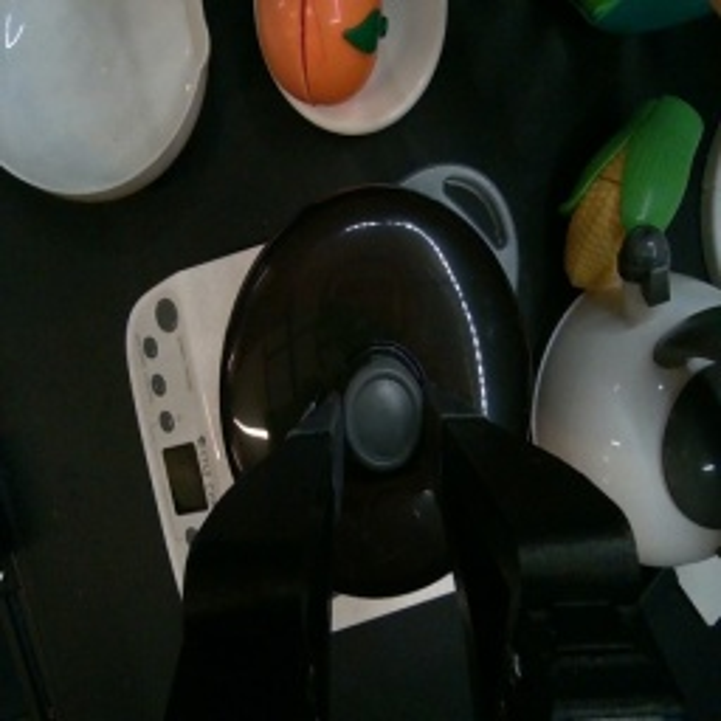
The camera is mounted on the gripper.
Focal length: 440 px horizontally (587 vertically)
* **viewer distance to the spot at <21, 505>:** 0.234 m
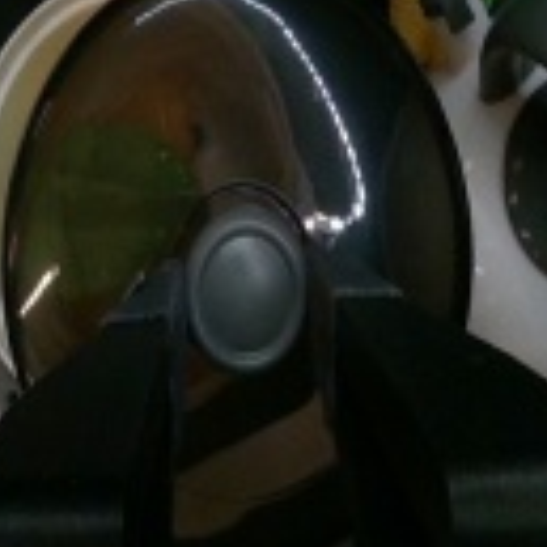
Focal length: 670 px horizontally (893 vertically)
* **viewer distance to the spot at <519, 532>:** 0.076 m
